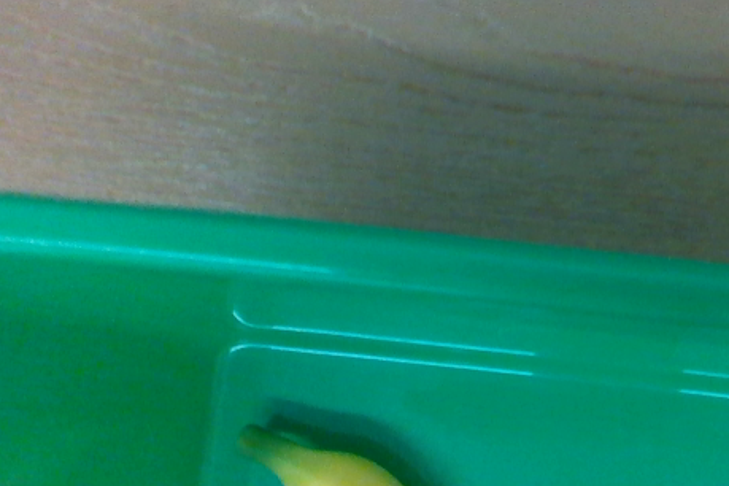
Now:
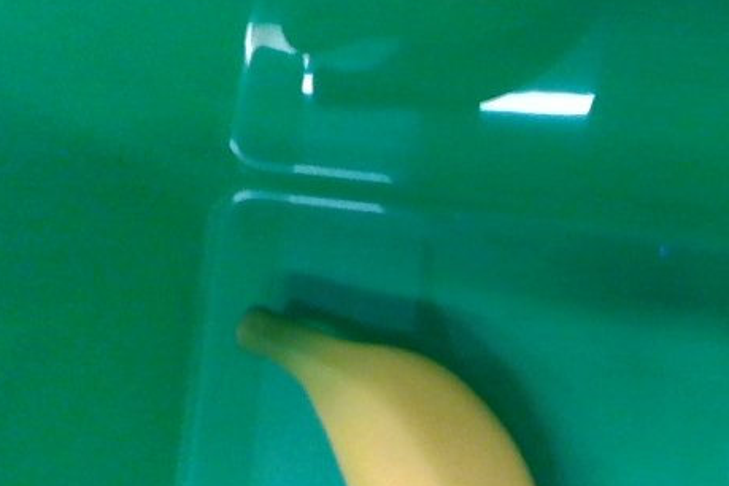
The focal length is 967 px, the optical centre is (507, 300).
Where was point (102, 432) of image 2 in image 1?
out of view
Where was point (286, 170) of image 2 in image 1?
[271, 328]
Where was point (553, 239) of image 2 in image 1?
[456, 373]
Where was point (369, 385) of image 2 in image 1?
[325, 481]
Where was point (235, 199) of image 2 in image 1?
[233, 349]
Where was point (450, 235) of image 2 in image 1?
[385, 371]
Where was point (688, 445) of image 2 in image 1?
out of view
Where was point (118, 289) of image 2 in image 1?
[157, 418]
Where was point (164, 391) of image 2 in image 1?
[185, 483]
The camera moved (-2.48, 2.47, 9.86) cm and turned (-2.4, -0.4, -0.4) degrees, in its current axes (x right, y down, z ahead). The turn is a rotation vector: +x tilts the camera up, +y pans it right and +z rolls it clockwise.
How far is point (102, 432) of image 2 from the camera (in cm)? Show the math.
Match in image 1: out of view, so can't triangulate
Depth by eye ~ 19.7 cm
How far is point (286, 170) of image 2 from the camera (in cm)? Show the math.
Match in image 1: (271, 328)
Lens distortion: small
Corrected for the turn = (271, 328) rotated by (2.4, 0.4, 0.4) degrees = (278, 286)
Parallax in y = 286 - 170 = 116 px
Pixels from centre = 286 - 300 = -14 px
Depth = (focal length * move down - pixels from centre * move ahead) / parallax = (967 * 2.47 - (-14) * 9.86) / 116 = (2388.49 - (-138.04)) / 116 = 2526.53 / 116 = 21.8 cm
